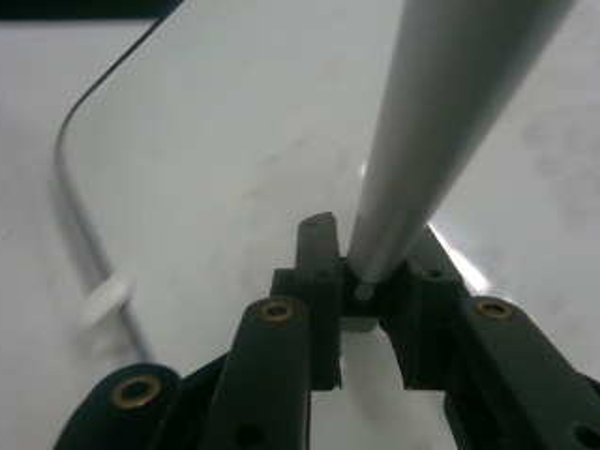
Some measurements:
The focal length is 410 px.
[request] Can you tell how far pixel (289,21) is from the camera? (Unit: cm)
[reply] 17.2 centimeters
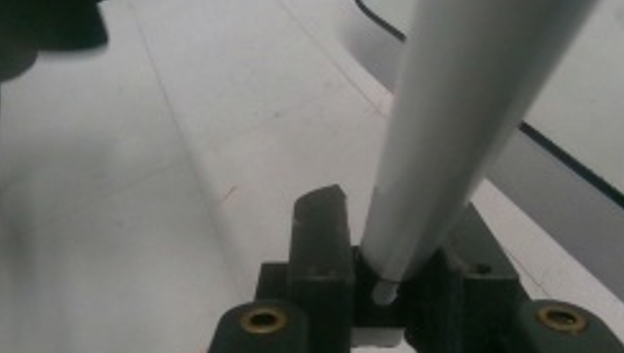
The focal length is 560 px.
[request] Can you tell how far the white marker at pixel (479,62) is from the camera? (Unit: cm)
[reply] 4.3 centimeters
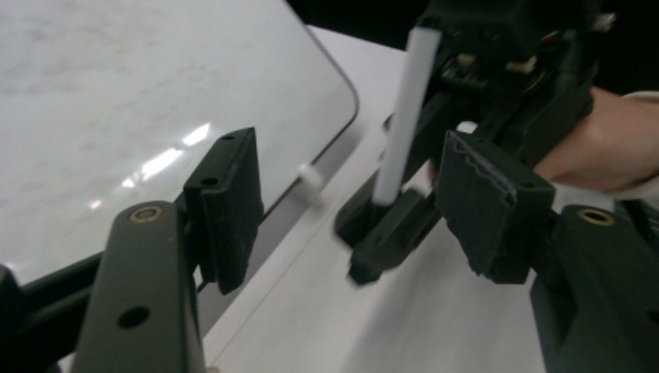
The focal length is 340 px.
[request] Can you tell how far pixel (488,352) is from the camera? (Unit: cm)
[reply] 20.6 centimeters
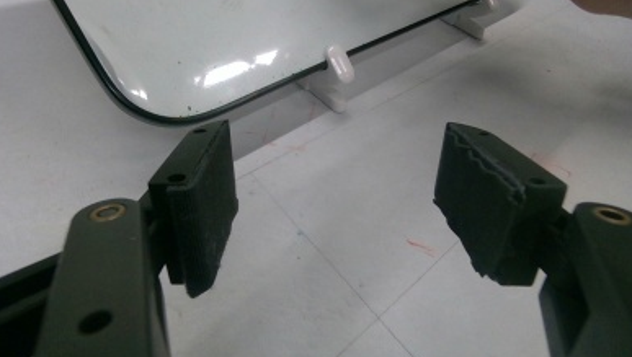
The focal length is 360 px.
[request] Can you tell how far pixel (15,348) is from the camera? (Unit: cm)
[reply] 6.3 centimeters
